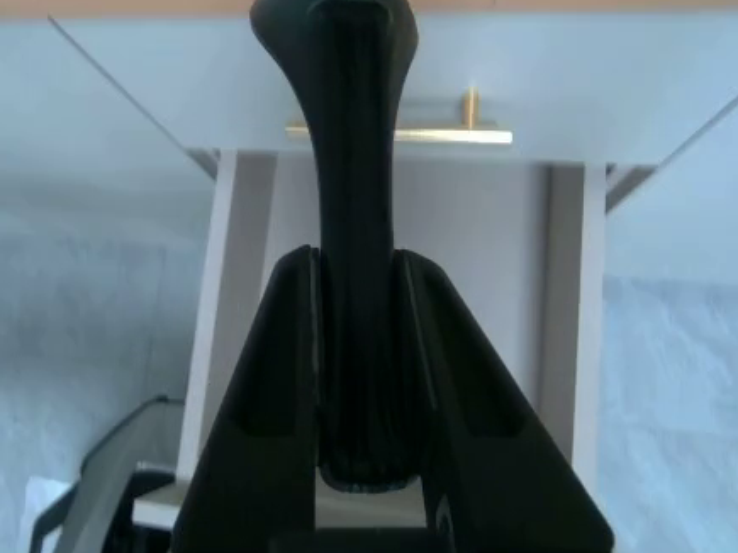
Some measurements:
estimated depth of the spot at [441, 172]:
25.6in
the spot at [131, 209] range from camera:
28.7in
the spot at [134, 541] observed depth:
28.9in
